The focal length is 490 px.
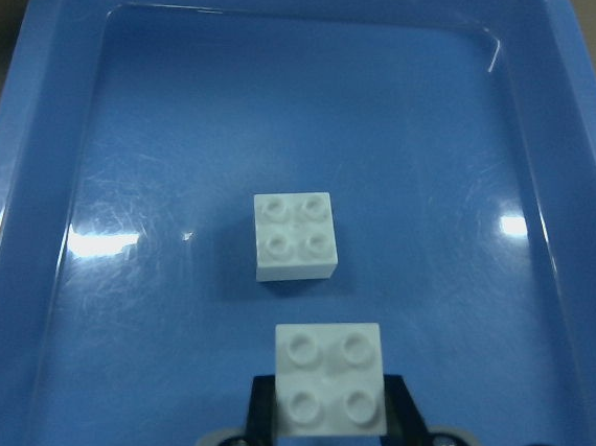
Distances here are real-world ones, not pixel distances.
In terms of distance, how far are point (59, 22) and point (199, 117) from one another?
0.074 metres

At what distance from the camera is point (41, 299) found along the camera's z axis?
0.626 ft

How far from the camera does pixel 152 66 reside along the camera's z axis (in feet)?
0.809

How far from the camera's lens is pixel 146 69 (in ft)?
0.805

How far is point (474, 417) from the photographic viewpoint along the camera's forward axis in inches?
7.59

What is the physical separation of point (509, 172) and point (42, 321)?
22.1 centimetres

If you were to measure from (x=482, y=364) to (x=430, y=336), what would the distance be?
0.024m

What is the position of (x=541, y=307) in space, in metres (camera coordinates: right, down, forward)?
(0.107, 0.037, 0.215)

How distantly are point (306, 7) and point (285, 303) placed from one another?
0.536 ft

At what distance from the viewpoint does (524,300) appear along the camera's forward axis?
215 mm

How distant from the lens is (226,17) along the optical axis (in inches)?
10.42

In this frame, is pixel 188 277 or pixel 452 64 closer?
pixel 188 277

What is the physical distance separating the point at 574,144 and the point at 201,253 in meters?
0.177

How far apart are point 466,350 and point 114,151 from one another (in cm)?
17.9

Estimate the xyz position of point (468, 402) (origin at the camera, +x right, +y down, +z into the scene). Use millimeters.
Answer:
(69, 72, 195)

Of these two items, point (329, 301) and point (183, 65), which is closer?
point (329, 301)

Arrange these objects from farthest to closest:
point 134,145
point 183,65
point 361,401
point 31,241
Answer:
1. point 183,65
2. point 134,145
3. point 31,241
4. point 361,401

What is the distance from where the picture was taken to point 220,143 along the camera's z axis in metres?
0.232

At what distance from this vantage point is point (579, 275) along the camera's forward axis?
0.211m

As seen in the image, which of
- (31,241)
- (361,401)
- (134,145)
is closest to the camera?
(361,401)

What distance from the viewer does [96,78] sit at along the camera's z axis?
0.788 feet

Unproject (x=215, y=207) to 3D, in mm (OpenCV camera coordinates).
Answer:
(-37, -7, 218)

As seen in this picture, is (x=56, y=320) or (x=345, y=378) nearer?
(x=345, y=378)
